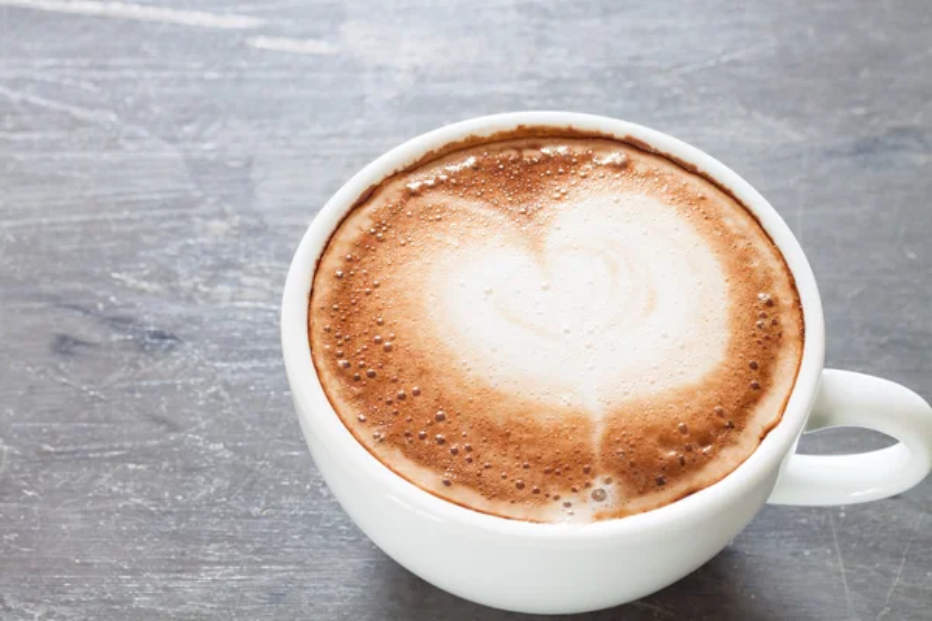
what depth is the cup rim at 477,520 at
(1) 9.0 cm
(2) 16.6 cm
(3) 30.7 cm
(3)

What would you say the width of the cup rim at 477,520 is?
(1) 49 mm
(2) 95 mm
(2)

